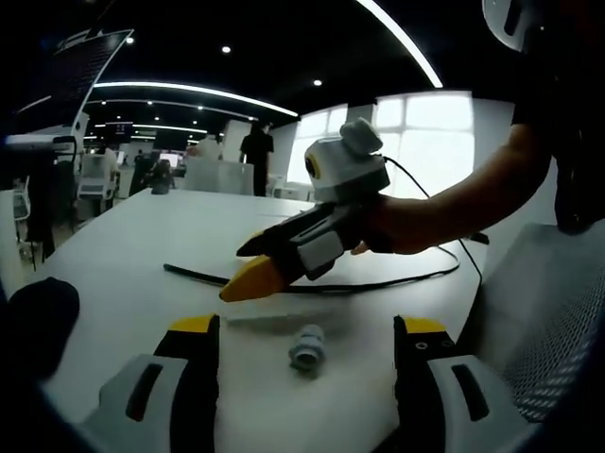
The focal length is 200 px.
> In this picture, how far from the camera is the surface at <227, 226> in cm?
41.1
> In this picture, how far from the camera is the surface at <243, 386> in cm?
8.3
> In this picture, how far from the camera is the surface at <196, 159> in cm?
105.9
